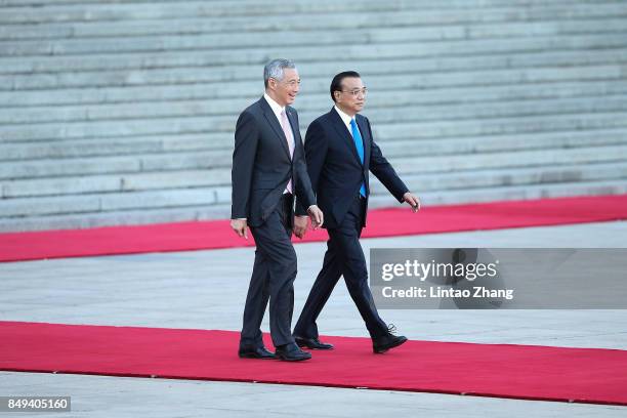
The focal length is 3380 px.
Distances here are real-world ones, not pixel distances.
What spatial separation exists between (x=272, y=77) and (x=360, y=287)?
4.40 feet

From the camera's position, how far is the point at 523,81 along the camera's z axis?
50844 mm

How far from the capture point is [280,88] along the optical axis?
61.7ft

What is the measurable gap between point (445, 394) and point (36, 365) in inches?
122

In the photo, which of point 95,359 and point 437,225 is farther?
point 437,225

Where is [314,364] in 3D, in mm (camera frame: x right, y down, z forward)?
(3, 842, 18312)

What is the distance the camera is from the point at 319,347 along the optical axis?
19.5 m

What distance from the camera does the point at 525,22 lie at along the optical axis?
53312mm

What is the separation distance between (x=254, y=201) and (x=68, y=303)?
636cm

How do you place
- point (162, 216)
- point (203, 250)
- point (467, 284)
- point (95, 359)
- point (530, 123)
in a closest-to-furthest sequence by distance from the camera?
point (95, 359) → point (467, 284) → point (203, 250) → point (162, 216) → point (530, 123)

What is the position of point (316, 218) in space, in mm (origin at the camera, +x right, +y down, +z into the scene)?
(14, 54, 18562)

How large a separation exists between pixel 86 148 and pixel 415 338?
22.2 m

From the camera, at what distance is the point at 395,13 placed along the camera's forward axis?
51.6m

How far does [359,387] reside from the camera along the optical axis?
16.5 meters

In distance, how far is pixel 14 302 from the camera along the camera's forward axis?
81.9 ft

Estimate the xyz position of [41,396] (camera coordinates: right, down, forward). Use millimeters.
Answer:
(-1298, 897, 16109)

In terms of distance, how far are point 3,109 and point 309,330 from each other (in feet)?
77.8

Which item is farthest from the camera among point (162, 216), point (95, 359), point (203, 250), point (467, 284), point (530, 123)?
point (530, 123)

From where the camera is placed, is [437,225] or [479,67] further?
[479,67]

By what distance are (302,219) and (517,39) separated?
33.6 metres

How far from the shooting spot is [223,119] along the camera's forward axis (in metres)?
45.2

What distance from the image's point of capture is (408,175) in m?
45.1
